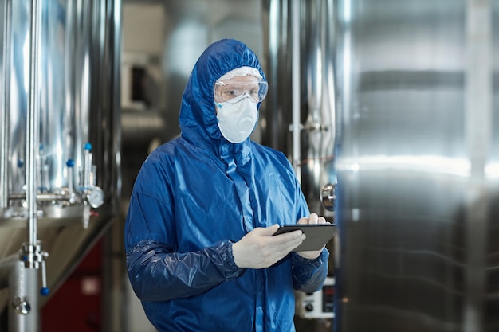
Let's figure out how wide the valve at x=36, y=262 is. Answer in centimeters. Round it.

approx. 7 cm

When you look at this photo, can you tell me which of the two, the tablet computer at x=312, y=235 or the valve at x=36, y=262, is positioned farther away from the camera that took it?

the valve

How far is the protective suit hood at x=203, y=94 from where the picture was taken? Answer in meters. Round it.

approx. 2.48 m

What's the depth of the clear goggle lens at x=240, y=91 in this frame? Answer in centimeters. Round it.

approx. 247 cm

